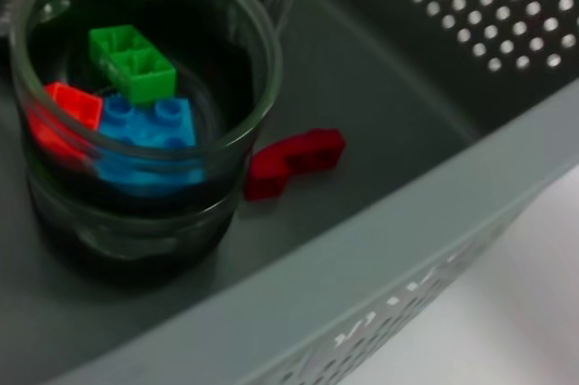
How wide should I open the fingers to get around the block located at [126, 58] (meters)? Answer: Approx. 0.019 m
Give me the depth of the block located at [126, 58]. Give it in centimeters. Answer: Approx. 21.7 cm
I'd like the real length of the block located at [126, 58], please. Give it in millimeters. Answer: Approx. 33 mm
